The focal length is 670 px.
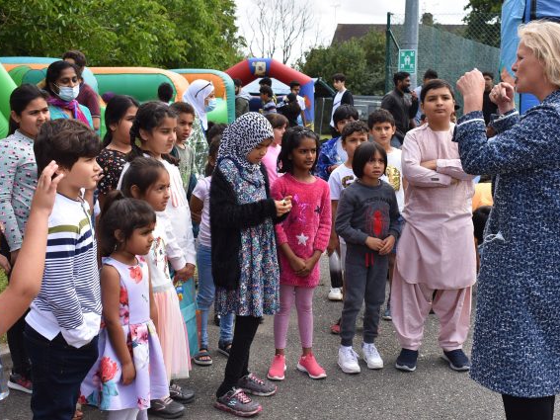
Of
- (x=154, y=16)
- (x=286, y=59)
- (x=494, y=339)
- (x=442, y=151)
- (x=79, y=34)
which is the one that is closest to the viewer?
(x=494, y=339)

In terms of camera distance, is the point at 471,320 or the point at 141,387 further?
the point at 471,320

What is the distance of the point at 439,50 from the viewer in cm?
1338

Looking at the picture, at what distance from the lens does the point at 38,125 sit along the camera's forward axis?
3.82 metres

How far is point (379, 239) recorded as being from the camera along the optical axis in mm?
4618

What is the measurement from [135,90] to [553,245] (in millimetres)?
10793

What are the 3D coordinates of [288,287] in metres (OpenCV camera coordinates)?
(0.06, 0.50, 4.37)

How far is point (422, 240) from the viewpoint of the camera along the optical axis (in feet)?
15.2

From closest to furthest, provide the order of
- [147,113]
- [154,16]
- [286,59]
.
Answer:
[147,113] → [154,16] → [286,59]

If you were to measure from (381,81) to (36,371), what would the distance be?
38380 mm

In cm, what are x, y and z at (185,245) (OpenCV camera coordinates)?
(-57, 21, 404)

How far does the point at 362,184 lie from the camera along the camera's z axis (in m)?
4.72

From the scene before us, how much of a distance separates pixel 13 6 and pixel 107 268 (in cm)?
1144

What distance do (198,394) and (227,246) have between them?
0.99m

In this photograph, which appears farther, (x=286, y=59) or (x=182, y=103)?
(x=286, y=59)

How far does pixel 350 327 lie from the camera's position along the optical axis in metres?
4.63

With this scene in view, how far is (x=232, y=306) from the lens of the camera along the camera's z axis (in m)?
3.87

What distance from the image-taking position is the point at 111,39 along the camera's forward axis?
1514cm

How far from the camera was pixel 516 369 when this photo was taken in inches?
104

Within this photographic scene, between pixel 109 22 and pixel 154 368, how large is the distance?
1464 cm

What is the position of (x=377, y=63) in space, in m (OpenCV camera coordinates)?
(6.58, -9.83, 45.19)

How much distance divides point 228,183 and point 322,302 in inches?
104

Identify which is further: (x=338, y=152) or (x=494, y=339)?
(x=338, y=152)
